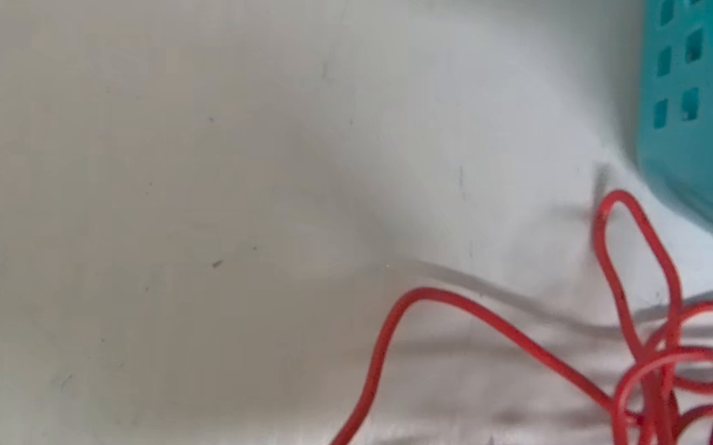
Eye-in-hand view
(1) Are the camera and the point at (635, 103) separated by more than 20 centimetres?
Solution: Nope.
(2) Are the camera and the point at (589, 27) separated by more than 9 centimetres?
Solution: Yep.
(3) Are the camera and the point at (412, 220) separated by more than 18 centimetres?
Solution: Nope.
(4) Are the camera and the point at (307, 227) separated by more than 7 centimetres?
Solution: Yep.
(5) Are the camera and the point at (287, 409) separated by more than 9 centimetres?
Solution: Yep.
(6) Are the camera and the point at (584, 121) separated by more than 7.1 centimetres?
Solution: Yep.
